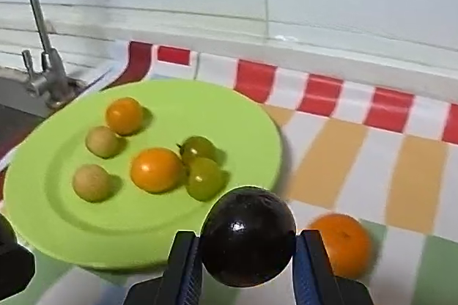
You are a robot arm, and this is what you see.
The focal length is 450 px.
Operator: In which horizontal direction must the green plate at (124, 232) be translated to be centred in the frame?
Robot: right
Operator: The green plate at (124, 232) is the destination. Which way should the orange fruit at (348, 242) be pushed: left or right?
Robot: left
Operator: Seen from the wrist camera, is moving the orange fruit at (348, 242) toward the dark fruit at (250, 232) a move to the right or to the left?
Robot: left
